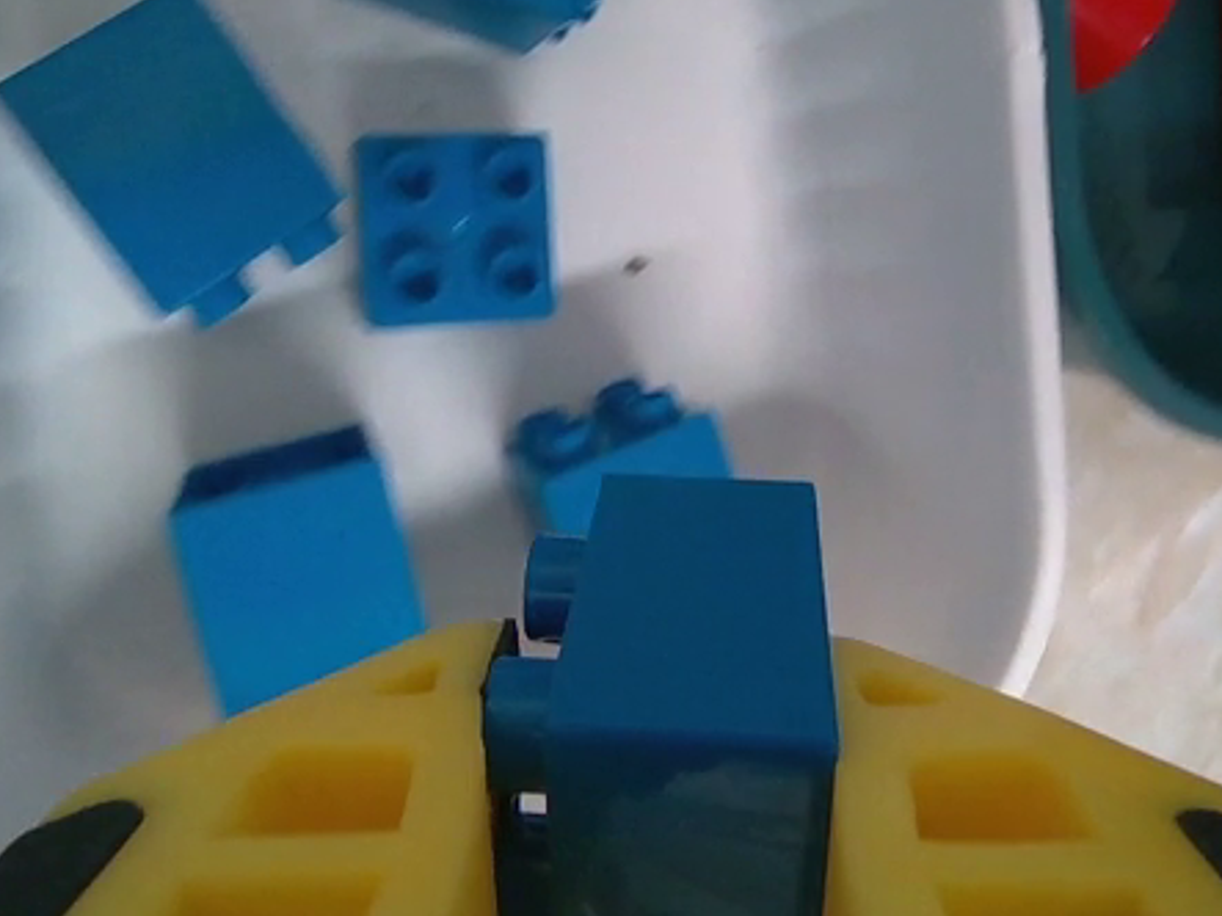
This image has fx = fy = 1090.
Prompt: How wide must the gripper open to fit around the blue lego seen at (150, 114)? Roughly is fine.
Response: 0.03 m.

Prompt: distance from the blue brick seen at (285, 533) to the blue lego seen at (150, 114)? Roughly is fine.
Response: 0.06 m.

